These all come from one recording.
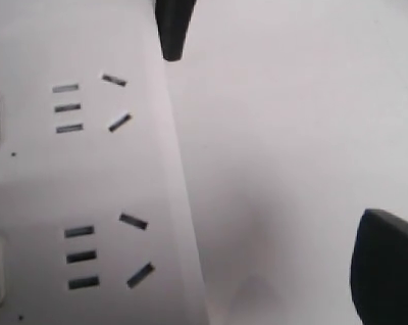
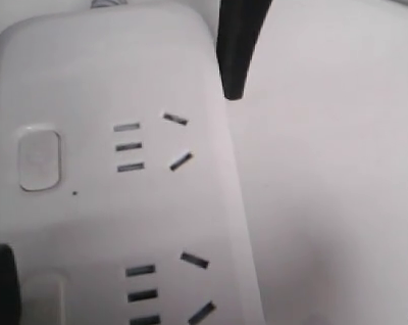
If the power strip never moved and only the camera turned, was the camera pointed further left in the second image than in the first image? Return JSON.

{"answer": "yes"}

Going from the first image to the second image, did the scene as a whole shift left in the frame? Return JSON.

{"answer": "no"}

